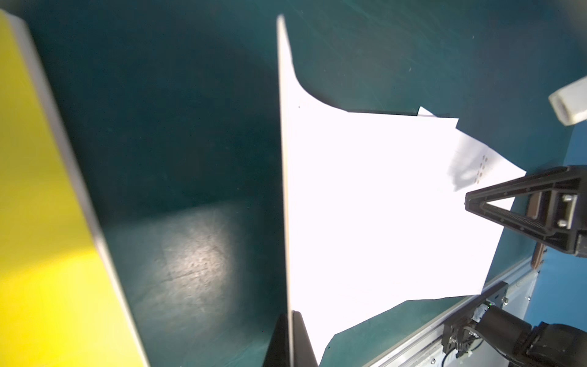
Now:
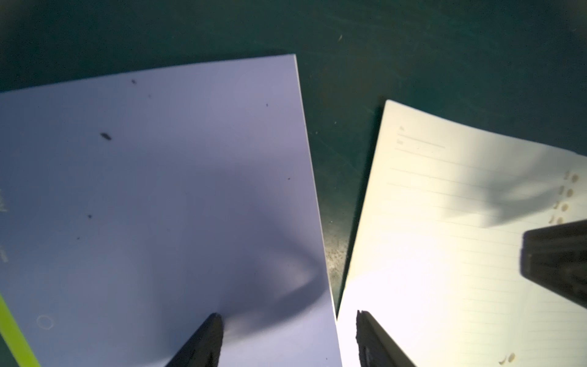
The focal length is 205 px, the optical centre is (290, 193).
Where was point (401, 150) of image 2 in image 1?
[426, 128]
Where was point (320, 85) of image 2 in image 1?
[400, 86]
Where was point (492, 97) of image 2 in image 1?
[463, 105]
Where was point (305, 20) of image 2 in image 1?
[400, 50]
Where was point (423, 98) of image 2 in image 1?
[439, 101]
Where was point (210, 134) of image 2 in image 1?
[352, 106]
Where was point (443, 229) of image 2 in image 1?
[436, 174]
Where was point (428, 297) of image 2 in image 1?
[425, 212]
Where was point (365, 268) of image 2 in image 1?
[402, 192]
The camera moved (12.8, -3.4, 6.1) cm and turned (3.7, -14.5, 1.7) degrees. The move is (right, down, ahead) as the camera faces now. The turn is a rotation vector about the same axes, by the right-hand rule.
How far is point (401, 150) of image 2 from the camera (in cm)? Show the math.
Match in image 1: (426, 128)
Lens distortion: small
Without the rotation = (426, 128) rotated by (-3.7, 14.5, -1.7) degrees = (511, 123)
Disparity in x = 511 - 401 = 110 px
Pixels from centre = 511 - 290 = 221 px
Depth = (focal length · move right - pixels from centre · move ahead) / disparity = (205 · 12.8 - 221 · 6.1) / 110 = (2624 - 1348.1) / 110 = 1275.9 / 110 = 11.6 cm
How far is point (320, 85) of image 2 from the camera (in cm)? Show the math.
Match in image 1: (400, 86)
Lens distortion: small, but non-square pixels can throw off triangulation
Estimated depth ≈ 10.0 cm
